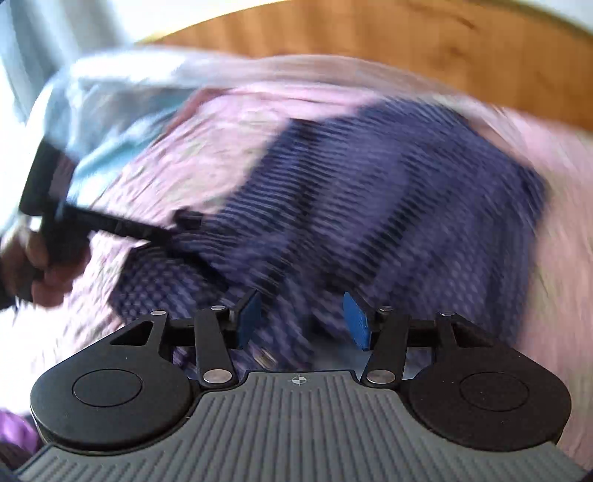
Which is the more distant of the shirt at (370, 204) and pixel (252, 132)?
Answer:
pixel (252, 132)
Depth to pixel (276, 144), please.
Answer:
about 41 centimeters
From this vantage point, how far off is pixel (327, 345)?
Answer:
about 23 centimeters
Range to pixel (202, 186)?
Answer:
about 42 centimeters
